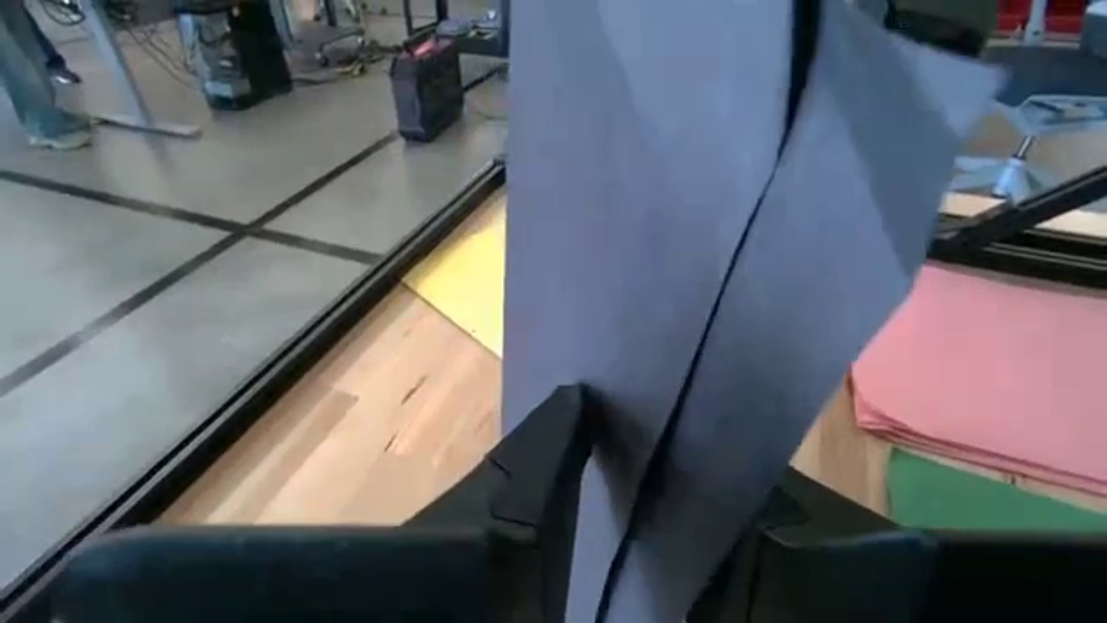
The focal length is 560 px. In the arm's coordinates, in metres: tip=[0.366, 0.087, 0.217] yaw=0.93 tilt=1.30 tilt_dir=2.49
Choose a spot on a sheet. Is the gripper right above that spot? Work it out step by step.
Sheet: at (692, 244)
Spot straight below the gripper: (610, 415)
Error right in the image: about 0.008 m
Error up in the image: about -0.010 m, ignoring height (the point only appears above the landing spot because of the viewpoint)
Image right, in the arm's axes = (cos(yaw), sin(yaw)) = (cos(0.93), sin(0.93)) = (0.598, 0.802)
Image up, in the arm's axes = (-sin(yaw), cos(yaw)) = (-0.802, 0.598)
Move = error right * image right + error up * image up = 0.008 * (0.598, 0.802) + (-0.010) * (-0.802, 0.598) = (0.013, 0.000) m
New position = tip + move = (0.366, 0.087) + (0.013, 0.000) = (0.379, 0.087) m
Distance to move = sqrt(0.013^2 + 0.000^2) = 0.013 m
Lined up (within 0.02 m)? 0.013 < 0.02, so yes
